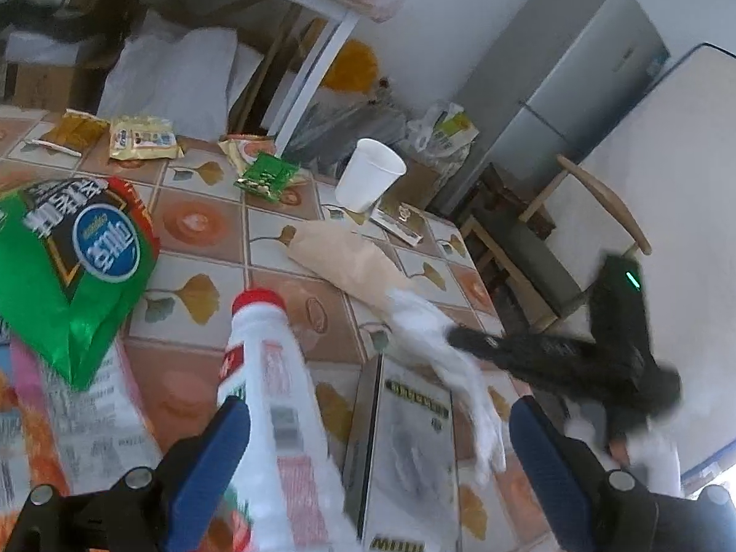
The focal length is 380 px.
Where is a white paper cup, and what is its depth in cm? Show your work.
Location: (373, 167)
Edges: (346, 167), (388, 187)
Apparent size = √((388 − 346)² + (187 − 167)²) = 47 px
Actual size ≈ 6.1 cm
Depth = focal length × actual size / apparent size = 380 × 6.1 / 47 = 49.3 cm
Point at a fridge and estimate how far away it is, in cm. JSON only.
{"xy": [581, 50], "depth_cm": 126.4}
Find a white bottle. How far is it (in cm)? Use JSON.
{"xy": [294, 541], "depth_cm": 13.8}
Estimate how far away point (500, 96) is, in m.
1.638
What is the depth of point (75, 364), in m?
0.164
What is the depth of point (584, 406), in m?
0.230
